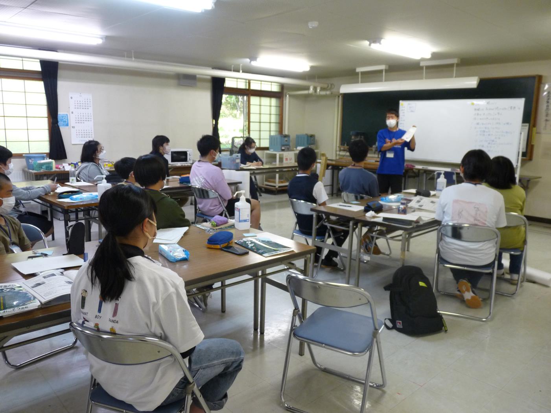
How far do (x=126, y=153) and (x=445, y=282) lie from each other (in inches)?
222

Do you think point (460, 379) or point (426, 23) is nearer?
point (460, 379)

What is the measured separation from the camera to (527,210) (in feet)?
21.5

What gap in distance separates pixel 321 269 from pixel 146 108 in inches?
193

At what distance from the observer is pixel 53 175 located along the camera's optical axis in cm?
598

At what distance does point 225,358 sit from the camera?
1500mm

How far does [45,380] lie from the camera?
2164 millimetres

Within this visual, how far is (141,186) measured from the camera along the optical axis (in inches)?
103

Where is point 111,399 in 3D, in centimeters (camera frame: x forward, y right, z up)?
(137, -55, -64)

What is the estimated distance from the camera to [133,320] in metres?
1.26

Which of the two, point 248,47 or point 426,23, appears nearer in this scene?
point 426,23

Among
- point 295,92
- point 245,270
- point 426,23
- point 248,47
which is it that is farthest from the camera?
point 295,92

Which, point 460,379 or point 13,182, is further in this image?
point 13,182

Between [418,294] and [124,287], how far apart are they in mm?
2094

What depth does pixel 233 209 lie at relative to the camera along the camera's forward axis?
4336 millimetres

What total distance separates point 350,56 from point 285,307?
4426 millimetres

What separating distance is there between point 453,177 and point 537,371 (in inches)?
164

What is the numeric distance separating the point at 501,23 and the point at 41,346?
480cm

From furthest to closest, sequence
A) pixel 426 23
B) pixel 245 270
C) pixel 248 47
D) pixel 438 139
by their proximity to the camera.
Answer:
pixel 438 139 > pixel 248 47 > pixel 426 23 > pixel 245 270

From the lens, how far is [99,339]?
4.03 ft

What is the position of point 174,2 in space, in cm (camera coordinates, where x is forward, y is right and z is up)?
(350, -86, 174)

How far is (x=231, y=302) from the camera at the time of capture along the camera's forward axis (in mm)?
3184

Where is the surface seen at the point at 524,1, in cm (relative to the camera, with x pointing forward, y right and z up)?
(337, 204, 168)
